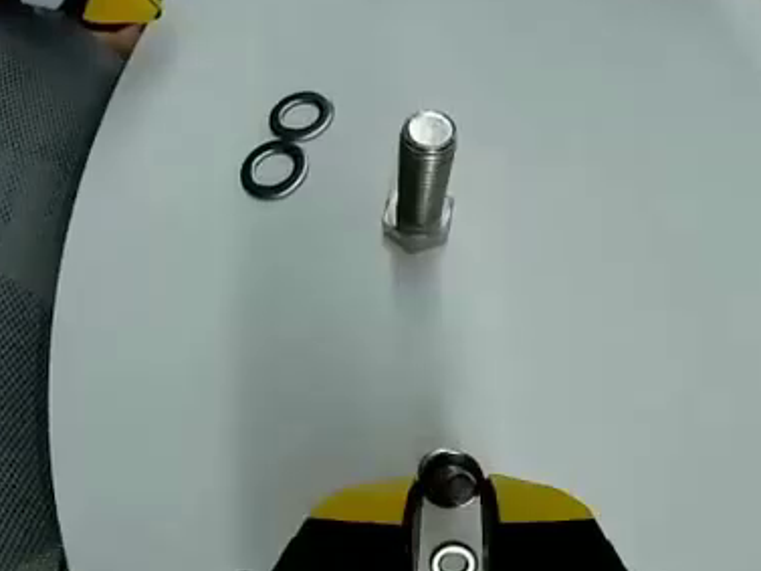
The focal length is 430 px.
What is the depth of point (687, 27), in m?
0.29
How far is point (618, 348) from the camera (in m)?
0.18
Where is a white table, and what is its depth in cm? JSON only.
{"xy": [671, 214], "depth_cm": 21.1}
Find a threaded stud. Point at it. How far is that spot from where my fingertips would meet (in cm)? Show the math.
Where the fingertips would meet: pixel (468, 465), depth: about 12.8 cm
Threaded stud: pixel (424, 178), depth: about 14.6 cm
Forward = object depth - fingertip depth = 14.6 - 12.8 = 1.8 cm
Right of the fingertips: about -1.4 cm
Down from the fingertips: about -9.5 cm
Total distance = sqrt(forward^2 + right^2 + down^2) = sqrt(1.8^2 + (-1.4)^2 + (-9.5)^2) = 9.8 cm
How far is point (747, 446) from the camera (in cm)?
17.1
